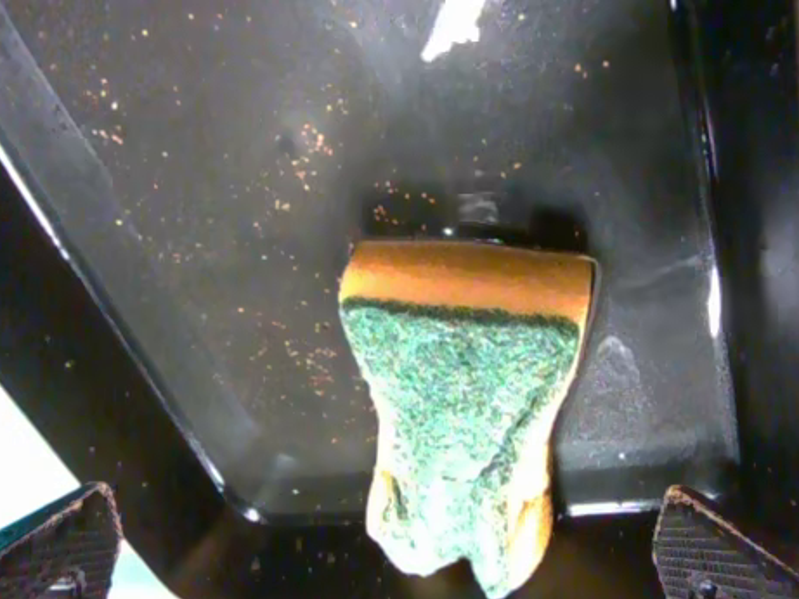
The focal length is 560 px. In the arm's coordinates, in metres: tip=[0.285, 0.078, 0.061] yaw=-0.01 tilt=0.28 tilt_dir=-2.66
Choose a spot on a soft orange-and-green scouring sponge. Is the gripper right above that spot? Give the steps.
Soft orange-and-green scouring sponge: at (461, 310)
Where the gripper would land: (428, 372)
Offset right in the image ≈ 0.007 m
Offset up in the image ≈ 0.016 m
Image right, in the arm's axes = (cos(yaw), sin(yaw)) = (cos(-0.01), sin(-0.01)) = (1.000, -0.010)
Image up, in the arm's axes = (-sin(yaw), cos(yaw)) = (0.010, 1.000)
Move = offset right * image right + offset up * image up = 0.007 * (1.000, -0.010) + 0.016 * (0.010, 1.000) = (0.007, 0.016) m
Goal = tip + move = (0.285, 0.078) + (0.007, 0.016) = (0.292, 0.094) m
Length of the move = sqrt(0.007^2 + 0.016^2) = 0.017 m
Lined up (within 0.02 m)? 0.017 < 0.02, so yes
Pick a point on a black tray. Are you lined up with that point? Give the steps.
Black tray: at (137, 295)
Where the gripper would land: (428, 372)
Offset right in the image ≈ -0.097 m
Offset up in the image ≈ -0.010 m, after correcting for the viewing angle (in raw pixels, the point is above the landing spot)
Image right, in the arm's axes = (cos(yaw), sin(yaw)) = (cos(-0.01), sin(-0.01)) = (1.000, -0.010)
Image up, in the arm's axes = (-sin(yaw), cos(yaw)) = (0.010, 1.000)
Move = offset right * image right + offset up * image up = -0.097 * (1.000, -0.010) + (-0.010) * (0.010, 1.000) = (-0.097, -0.009) m
Goal = tip + move = (0.285, 0.078) + (-0.097, -0.009) = (0.188, 0.069) m
Length of the move = sqrt((-0.097)^2 + (-0.009)^2) = 0.097 m
Lined up (within 0.02 m)? 0.097 >= 0.02, so no
